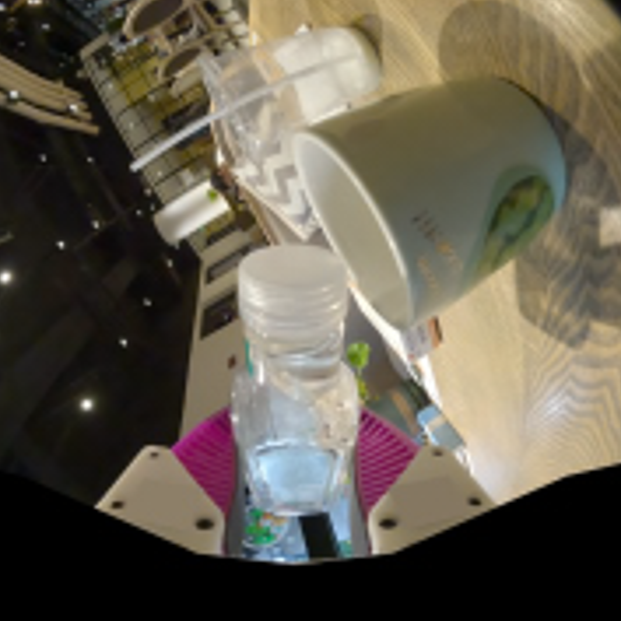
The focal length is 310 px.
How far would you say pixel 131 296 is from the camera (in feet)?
13.43

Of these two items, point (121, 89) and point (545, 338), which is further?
point (121, 89)

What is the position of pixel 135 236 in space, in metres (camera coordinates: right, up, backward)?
(-3.085, 1.256, -4.662)

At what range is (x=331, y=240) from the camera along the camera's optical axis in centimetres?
15.1

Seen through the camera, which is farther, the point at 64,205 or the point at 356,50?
the point at 64,205

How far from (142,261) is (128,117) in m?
2.99

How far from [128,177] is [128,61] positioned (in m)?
2.56

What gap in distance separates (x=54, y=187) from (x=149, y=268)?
2342 mm

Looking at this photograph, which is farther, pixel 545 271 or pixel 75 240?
pixel 75 240

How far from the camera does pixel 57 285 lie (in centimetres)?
266.3

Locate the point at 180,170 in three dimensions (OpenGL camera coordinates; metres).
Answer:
(-2.531, 2.719, -5.168)

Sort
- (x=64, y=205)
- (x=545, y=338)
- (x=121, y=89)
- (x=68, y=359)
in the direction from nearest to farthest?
(x=545, y=338)
(x=68, y=359)
(x=64, y=205)
(x=121, y=89)

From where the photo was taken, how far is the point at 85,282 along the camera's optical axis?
3114 millimetres

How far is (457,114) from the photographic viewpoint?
0.07 metres

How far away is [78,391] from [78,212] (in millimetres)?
2712

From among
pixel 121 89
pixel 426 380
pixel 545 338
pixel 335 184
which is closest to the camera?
pixel 335 184

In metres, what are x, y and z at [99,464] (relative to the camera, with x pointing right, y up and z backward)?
(-2.051, -1.606, -2.196)

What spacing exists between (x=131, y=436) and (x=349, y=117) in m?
3.46

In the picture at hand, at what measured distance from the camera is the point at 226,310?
14.171 ft

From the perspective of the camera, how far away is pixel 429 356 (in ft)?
1.46

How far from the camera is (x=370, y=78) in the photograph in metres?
0.16

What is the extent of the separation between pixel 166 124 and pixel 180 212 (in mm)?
1968

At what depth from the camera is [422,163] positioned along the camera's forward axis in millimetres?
71
